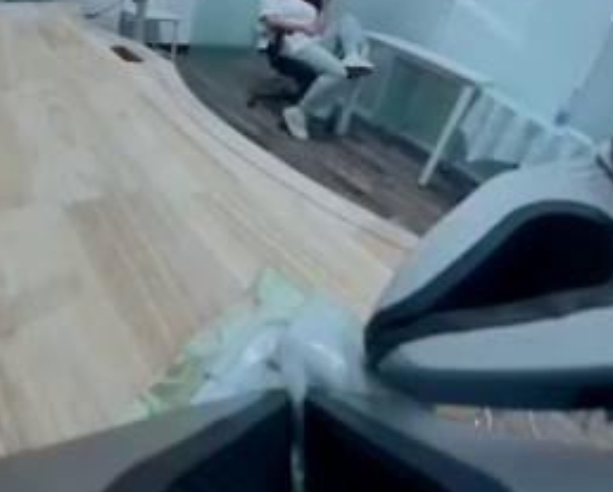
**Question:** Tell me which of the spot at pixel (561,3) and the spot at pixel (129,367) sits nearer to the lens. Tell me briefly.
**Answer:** The spot at pixel (129,367) is closer.

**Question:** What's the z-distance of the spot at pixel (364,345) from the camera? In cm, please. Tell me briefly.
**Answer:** Approximately 12cm.

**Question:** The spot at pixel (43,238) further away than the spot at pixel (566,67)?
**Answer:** No

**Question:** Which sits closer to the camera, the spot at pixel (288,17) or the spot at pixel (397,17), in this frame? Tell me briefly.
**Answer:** Looks like the spot at pixel (288,17).

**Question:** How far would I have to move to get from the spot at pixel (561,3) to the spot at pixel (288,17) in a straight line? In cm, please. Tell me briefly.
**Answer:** Straight line: 198cm.

